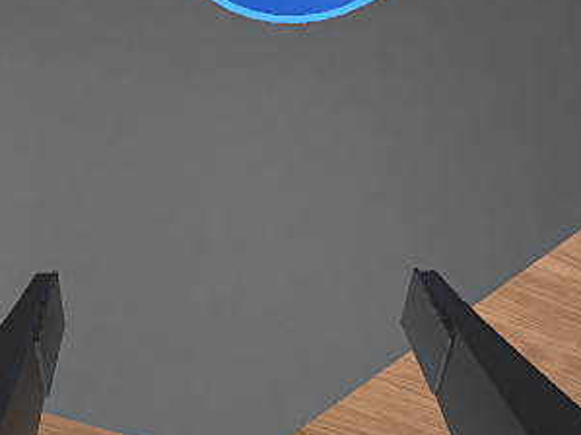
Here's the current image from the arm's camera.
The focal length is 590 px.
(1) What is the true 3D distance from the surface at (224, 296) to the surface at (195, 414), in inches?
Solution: The Euclidean distance from the surface at (224, 296) to the surface at (195, 414) measures 6.9 inches.
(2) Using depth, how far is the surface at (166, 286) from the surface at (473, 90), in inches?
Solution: Going straight from the surface at (166, 286) to the surface at (473, 90) covers 8.9 inches.
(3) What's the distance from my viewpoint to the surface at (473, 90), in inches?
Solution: The photo places the surface at (473, 90) at a depth of 11.9 inches.
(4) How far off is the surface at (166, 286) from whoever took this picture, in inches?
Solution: Seen from the camera, the surface at (166, 286) lies at a depth of 15.8 inches.
